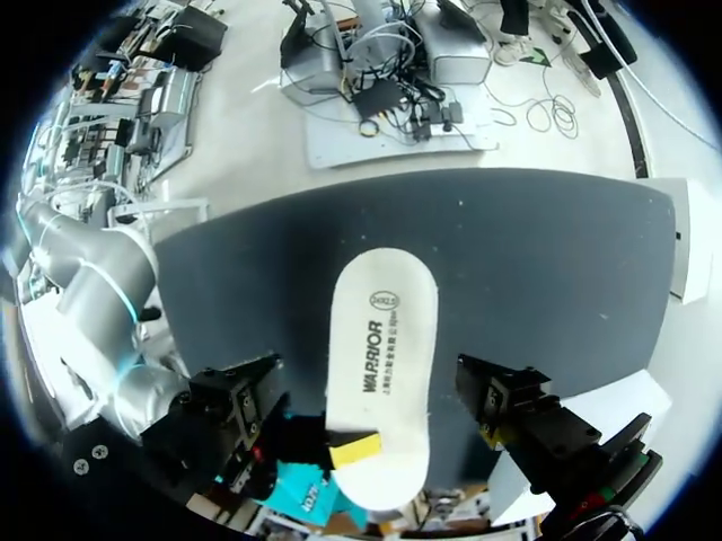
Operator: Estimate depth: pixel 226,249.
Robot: That's 13.4in.
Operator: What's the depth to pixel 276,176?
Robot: 40.3in.
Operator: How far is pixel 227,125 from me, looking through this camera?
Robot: Roughly 39.6in from the viewpoint.
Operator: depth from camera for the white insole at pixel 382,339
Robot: It's roughly 5.7in from the lens.
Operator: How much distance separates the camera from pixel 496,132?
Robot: About 30.7in from the camera.
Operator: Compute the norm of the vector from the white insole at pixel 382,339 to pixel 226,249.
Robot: I get 12.9in.
